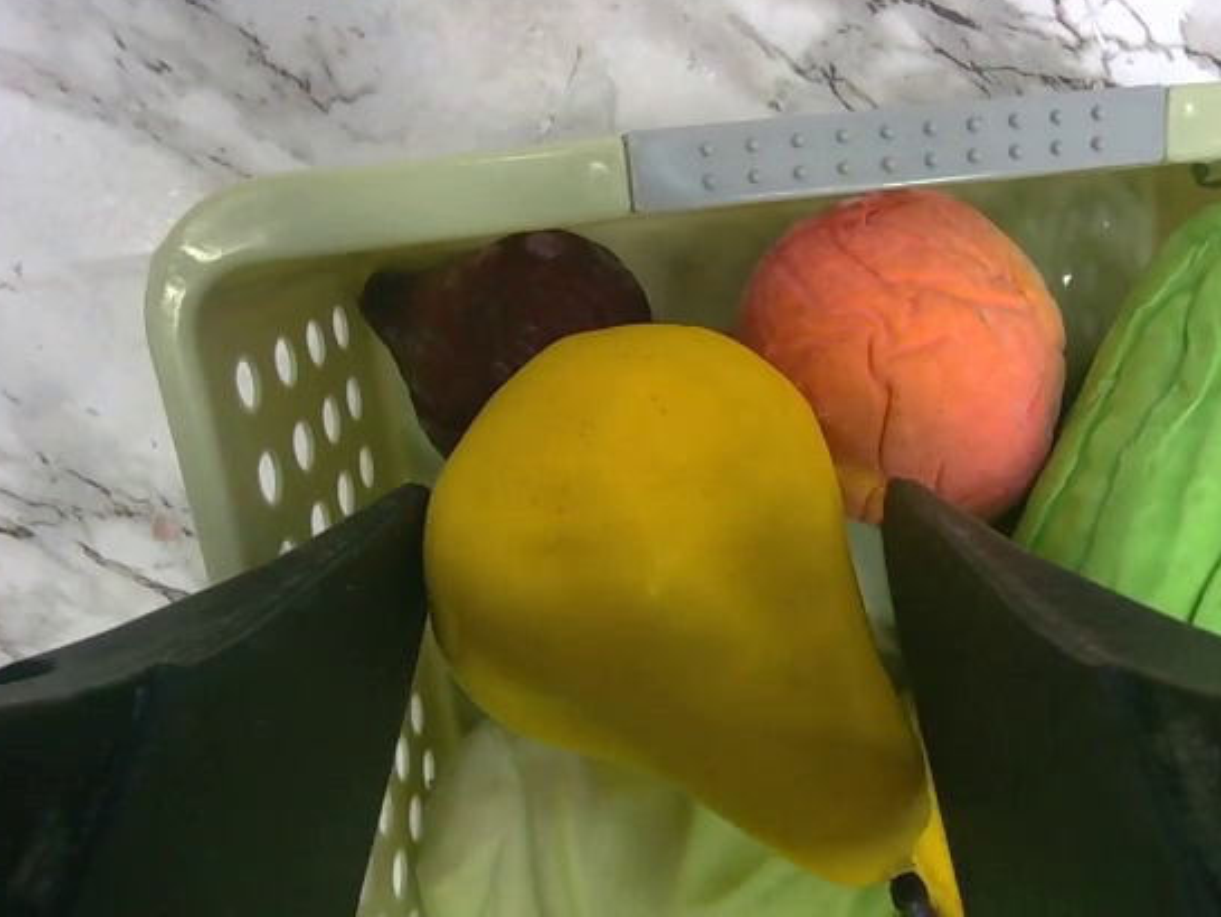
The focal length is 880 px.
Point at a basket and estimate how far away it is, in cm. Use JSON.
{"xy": [287, 401], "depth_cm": 14.4}
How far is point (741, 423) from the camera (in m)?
0.121
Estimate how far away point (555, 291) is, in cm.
15.9
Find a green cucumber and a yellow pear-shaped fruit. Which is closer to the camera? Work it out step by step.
Green cucumber: at (1175, 493), depth ≈ 13.6 cm
Yellow pear-shaped fruit: at (649, 604), depth ≈ 11.3 cm
Depths: 11.3 < 13.6
Closer to the camera: yellow pear-shaped fruit
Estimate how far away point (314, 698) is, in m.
0.097
